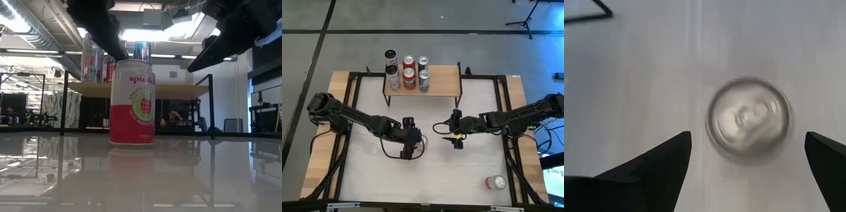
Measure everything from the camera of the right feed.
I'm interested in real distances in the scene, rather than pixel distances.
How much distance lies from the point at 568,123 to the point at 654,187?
12.00 inches

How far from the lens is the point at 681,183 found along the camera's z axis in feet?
0.311

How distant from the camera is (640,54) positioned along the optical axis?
0.306 metres

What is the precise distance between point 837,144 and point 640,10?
1.135 feet

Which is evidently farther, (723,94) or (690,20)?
(690,20)

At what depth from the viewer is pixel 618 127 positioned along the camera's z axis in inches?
11.26

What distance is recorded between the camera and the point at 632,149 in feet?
0.895

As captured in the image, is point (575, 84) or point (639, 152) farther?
point (575, 84)

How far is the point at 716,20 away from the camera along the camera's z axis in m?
0.284

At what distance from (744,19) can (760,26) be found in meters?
0.026

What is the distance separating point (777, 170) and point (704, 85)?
144 mm

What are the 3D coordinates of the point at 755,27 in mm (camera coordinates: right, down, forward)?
(72, -112, 265)

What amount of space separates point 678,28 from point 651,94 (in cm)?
11.1

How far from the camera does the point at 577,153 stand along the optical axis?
0.294 metres

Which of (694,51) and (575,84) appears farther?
(575,84)

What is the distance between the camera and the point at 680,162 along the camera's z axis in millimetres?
93

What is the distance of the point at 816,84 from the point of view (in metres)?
0.226

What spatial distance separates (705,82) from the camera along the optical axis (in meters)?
0.266

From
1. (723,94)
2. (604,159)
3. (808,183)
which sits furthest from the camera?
(604,159)

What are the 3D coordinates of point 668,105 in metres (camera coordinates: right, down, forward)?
(-0.051, -0.001, 0.273)

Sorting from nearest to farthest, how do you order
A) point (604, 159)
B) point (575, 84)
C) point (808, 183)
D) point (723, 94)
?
point (808, 183)
point (723, 94)
point (604, 159)
point (575, 84)

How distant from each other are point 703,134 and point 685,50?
0.412 feet

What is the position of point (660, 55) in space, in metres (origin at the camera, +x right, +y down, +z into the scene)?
(-0.066, -0.077, 0.296)
